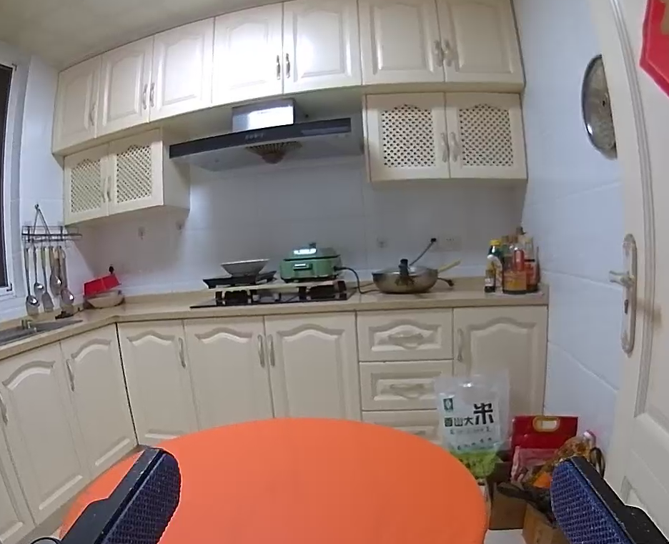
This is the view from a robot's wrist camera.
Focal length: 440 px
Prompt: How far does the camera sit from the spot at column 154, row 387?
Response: ~7.3 feet

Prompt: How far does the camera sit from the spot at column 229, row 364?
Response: ~7.1 feet

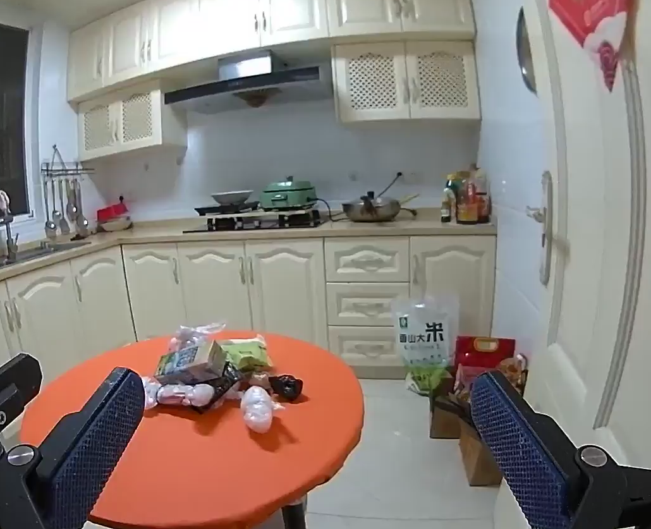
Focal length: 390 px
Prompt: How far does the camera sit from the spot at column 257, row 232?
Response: ~6.3 feet

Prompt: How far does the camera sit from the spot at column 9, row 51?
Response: ~5.3 feet

